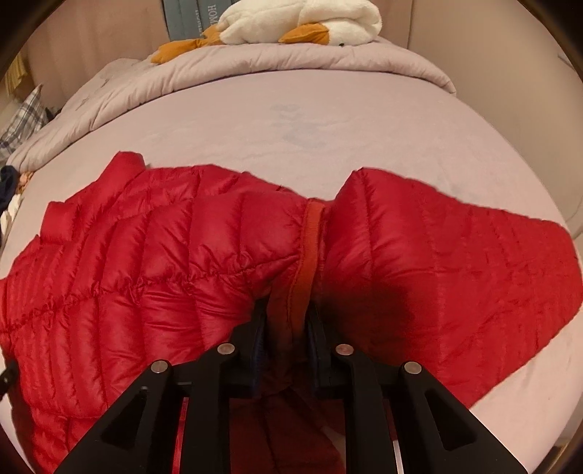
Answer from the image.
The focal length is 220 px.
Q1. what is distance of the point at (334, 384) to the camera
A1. 6.3 cm

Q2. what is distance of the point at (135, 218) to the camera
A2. 13.8 cm

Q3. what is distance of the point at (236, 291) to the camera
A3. 10.9 cm

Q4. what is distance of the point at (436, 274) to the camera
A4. 9.6 cm

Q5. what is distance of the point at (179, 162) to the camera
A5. 22.1 cm

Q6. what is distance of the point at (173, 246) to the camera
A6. 12.0 cm

